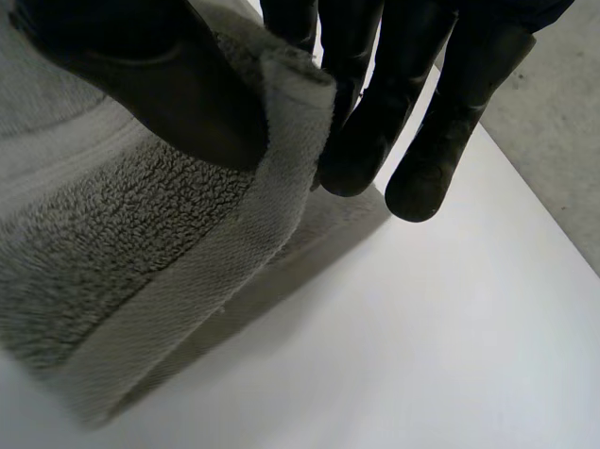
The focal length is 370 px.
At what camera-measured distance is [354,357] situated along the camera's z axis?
0.215 m

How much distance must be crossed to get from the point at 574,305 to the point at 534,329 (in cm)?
12.3

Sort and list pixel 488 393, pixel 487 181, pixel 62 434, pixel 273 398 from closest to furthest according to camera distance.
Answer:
pixel 62 434
pixel 273 398
pixel 488 393
pixel 487 181

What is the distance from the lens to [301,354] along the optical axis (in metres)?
0.197

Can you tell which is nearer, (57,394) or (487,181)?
(57,394)

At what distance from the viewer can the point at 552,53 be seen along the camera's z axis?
484 mm

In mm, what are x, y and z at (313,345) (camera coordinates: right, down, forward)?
(7, 66, 203)

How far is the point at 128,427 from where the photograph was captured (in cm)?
13.9

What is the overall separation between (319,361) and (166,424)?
8.4 centimetres

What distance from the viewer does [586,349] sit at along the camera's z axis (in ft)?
1.266

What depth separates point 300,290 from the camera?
21.6 cm

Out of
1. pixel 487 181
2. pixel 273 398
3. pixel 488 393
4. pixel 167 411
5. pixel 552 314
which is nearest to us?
pixel 167 411

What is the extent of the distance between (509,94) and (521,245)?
0.796ft

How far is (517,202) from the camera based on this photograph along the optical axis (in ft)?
1.586

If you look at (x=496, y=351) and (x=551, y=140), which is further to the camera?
(x=551, y=140)

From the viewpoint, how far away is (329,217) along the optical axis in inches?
10.15

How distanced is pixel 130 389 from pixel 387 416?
0.138 metres

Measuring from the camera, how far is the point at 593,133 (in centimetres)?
47.9

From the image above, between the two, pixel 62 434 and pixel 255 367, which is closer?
pixel 62 434

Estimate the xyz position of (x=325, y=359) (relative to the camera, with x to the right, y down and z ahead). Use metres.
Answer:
(0.014, 0.074, 0.203)

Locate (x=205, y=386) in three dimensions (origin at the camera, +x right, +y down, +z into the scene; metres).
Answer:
(-0.041, 0.071, 0.162)

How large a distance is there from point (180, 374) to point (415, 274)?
0.618 feet

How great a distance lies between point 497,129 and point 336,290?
45.7cm
